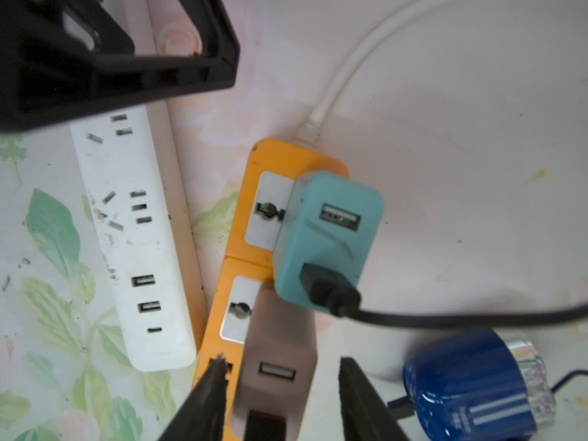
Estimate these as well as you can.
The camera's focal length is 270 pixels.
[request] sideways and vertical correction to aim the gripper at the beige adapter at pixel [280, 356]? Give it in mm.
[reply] Left 1 millimeter and up 7 millimeters
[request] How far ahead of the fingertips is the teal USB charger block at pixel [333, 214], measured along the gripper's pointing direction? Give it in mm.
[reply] 24 millimeters
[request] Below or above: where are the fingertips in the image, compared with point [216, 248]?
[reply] Below
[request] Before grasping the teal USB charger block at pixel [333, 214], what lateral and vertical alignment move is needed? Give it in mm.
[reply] Right 17 millimeters and up 45 millimeters
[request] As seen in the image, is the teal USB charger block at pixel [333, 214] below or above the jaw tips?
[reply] Above
